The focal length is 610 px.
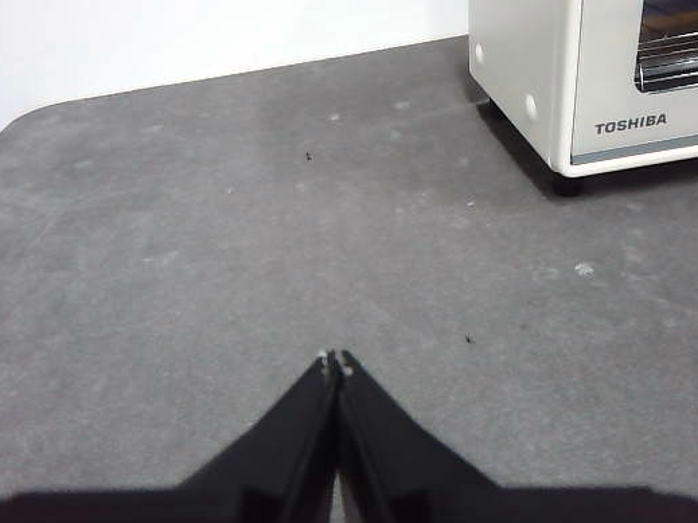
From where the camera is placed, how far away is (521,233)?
0.374 m

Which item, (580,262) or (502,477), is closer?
(502,477)

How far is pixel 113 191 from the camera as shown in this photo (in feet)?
1.647

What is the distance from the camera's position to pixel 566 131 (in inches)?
14.02

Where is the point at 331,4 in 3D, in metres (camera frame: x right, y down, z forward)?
(-0.020, -0.299, 0.706)

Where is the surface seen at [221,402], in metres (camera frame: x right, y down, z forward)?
(-0.061, 0.067, 0.290)

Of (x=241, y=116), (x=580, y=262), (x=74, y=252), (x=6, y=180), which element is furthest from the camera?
(x=241, y=116)

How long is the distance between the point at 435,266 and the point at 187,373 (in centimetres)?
15.0

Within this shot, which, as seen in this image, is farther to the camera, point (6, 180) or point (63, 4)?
point (63, 4)

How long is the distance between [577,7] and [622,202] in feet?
0.425

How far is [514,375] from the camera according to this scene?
0.281 meters

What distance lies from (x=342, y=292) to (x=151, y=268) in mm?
134

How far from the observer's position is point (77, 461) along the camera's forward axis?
0.272 m

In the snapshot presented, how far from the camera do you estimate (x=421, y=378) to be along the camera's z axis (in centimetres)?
28.7

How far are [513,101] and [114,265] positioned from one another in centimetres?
29.4

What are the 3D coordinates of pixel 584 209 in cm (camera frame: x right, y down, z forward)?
(14.7, -3.3, 38.7)

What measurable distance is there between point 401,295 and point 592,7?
7.05 inches

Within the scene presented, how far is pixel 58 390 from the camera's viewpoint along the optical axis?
311 mm

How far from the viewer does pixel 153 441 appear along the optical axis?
0.275m

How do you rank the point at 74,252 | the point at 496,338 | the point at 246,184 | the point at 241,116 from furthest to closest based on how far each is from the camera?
1. the point at 241,116
2. the point at 246,184
3. the point at 74,252
4. the point at 496,338

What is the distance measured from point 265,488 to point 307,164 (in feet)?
1.418

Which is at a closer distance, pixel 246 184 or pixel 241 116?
pixel 246 184

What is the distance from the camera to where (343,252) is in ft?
1.254
